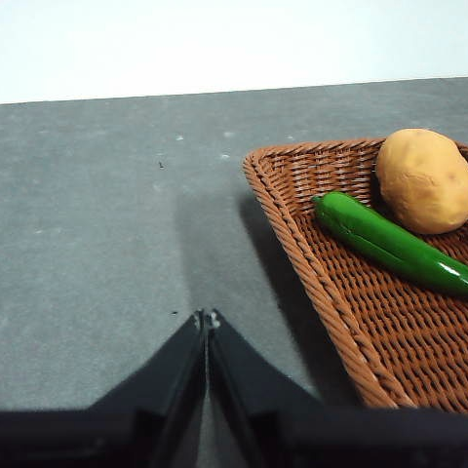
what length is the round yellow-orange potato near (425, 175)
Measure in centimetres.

9.1

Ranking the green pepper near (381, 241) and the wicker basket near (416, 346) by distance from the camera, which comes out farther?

green pepper

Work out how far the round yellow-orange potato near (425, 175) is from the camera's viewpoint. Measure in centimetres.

33.1

